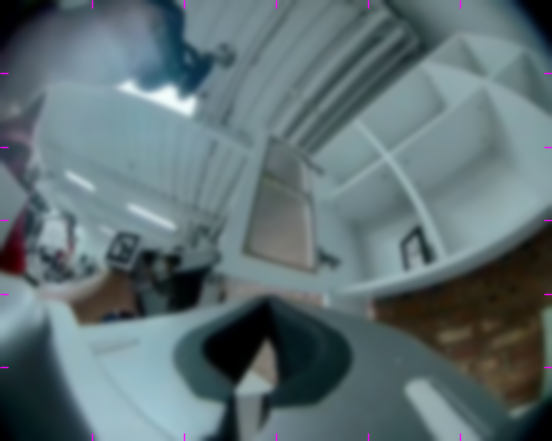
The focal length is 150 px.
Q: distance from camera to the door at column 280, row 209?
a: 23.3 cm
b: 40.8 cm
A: b: 40.8 cm
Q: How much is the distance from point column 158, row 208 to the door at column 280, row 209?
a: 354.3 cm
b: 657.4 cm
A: a: 354.3 cm
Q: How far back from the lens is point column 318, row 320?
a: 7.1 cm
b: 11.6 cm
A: a: 7.1 cm
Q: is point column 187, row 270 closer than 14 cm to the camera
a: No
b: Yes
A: a: No
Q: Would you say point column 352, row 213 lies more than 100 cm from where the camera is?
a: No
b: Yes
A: a: No
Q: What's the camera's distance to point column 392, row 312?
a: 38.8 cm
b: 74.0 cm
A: a: 38.8 cm
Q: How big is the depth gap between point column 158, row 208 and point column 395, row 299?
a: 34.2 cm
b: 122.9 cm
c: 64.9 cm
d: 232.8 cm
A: d: 232.8 cm
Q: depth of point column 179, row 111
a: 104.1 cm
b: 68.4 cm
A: a: 104.1 cm
